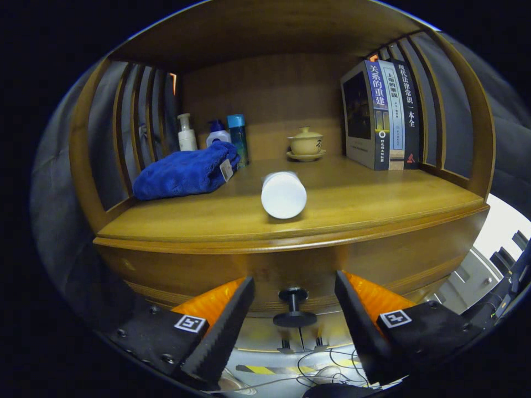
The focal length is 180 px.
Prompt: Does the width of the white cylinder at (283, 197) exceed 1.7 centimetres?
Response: Yes

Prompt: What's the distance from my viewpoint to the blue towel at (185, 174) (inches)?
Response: 8.9 inches

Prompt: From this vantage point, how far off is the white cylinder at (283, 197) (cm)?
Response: 14.4 centimetres

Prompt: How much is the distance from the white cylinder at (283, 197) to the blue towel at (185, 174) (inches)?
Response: 6.9 inches

